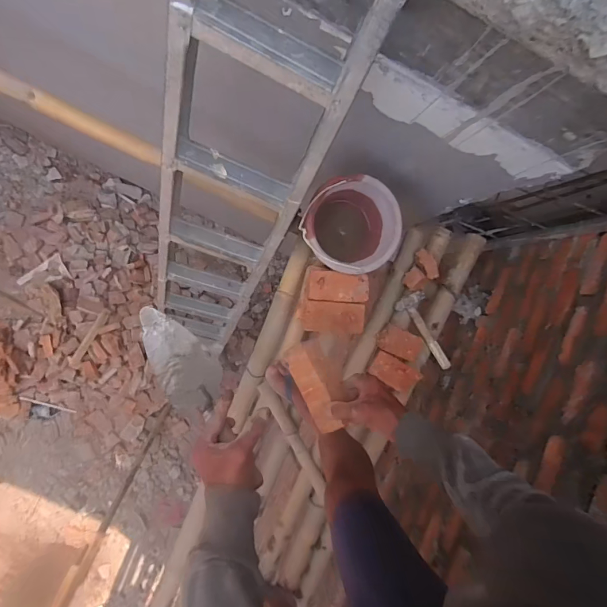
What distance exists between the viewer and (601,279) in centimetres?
86.8

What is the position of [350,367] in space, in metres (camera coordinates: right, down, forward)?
(0.136, 0.188, 1.167)

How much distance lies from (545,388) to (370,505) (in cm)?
54.4

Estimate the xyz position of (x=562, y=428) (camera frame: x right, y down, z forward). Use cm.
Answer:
(54.7, 26.4, 84.7)

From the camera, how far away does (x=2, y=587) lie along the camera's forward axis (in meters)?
2.019

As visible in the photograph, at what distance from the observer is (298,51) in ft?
1.981

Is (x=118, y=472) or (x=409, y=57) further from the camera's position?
(x=118, y=472)

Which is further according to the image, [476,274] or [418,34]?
[476,274]

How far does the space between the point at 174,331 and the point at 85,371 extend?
91.32 inches

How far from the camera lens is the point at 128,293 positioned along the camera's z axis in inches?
105.23

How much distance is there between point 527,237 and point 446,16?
76.8 centimetres

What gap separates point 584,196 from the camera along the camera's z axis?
3.396ft

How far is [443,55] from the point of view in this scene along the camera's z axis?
623 mm

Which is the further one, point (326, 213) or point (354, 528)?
point (326, 213)

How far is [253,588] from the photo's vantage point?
424 mm

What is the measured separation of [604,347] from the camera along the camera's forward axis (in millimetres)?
805

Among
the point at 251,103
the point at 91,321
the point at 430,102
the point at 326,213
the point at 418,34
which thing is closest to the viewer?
the point at 418,34

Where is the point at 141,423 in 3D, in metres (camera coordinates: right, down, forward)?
(-1.079, 0.795, 2.587)

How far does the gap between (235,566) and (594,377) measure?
0.777 metres

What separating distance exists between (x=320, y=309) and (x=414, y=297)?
0.319 m

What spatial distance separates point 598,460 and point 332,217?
79.5 cm

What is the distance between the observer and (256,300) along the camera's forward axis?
279.6 cm

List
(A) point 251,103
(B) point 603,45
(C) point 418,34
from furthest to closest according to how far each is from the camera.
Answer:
(A) point 251,103
(C) point 418,34
(B) point 603,45
